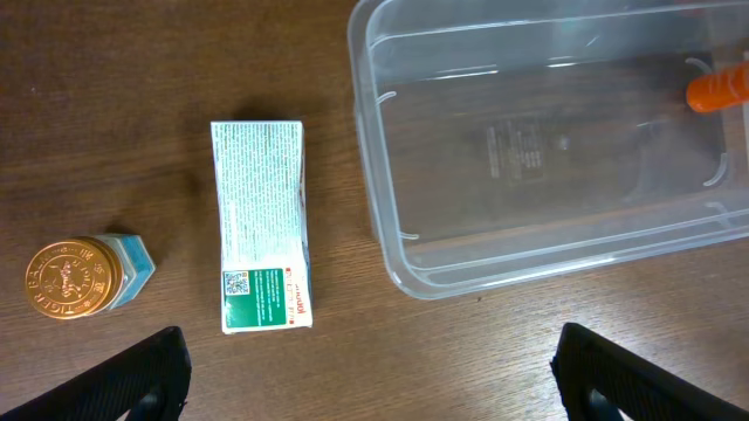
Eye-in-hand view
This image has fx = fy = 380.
### Does the gold lid need to move down or up in the image so that it reaches the orange bottle?
Up.

### Horizontal direction for moving the white-and-green carton at 259,146 to the orange bottle? (left/right)
Right.

### Looking at this image, is the white-and-green carton at 259,146 too wide for a gripper whose fingers open to 3.1 cm?
Yes.

